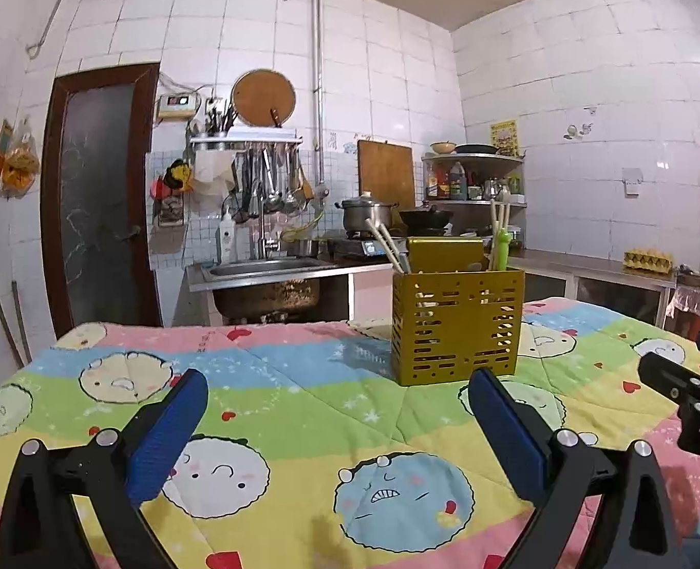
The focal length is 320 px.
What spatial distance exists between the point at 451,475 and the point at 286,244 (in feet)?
5.08

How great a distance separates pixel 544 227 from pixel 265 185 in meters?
1.80

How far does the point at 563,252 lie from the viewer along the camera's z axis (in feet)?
5.81

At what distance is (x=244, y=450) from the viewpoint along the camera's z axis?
9.11 inches

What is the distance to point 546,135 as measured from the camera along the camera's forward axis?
1.69m

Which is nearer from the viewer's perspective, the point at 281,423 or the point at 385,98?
the point at 281,423

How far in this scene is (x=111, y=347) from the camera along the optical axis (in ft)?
1.29

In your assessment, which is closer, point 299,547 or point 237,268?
point 299,547

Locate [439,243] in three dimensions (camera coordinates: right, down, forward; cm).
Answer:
(11.7, -5.3, 39.9)

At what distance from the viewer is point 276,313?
1.22 meters

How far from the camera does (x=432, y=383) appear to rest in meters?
0.35

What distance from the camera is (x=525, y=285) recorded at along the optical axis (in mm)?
1505

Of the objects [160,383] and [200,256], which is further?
[200,256]

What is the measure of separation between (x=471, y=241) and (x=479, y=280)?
90 mm

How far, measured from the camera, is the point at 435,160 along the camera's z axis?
208.5 centimetres

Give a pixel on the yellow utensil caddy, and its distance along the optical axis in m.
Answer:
(457,328), 0.339 m

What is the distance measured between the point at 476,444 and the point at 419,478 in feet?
0.21

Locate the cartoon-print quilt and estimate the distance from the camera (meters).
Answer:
[285, 398], 0.318 meters

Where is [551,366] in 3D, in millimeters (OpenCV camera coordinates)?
(262, 106, 343)
